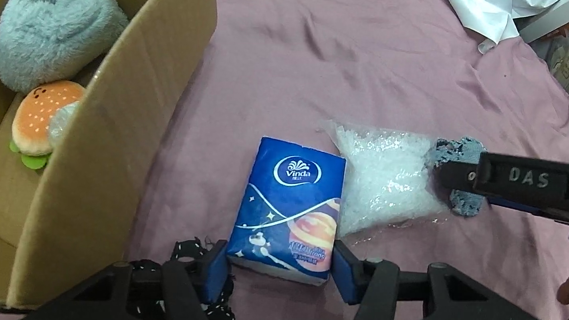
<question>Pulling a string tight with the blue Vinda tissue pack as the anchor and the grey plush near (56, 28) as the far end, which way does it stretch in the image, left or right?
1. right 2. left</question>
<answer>2</answer>
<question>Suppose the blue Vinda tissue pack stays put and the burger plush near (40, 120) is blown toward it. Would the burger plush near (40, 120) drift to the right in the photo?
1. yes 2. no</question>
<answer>1</answer>
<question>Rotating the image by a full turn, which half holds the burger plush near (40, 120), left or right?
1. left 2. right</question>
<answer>1</answer>
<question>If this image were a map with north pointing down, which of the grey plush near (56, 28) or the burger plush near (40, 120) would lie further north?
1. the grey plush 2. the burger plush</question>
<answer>2</answer>
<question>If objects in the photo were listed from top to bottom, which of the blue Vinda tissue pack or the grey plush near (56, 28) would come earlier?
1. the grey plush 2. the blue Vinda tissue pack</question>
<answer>1</answer>
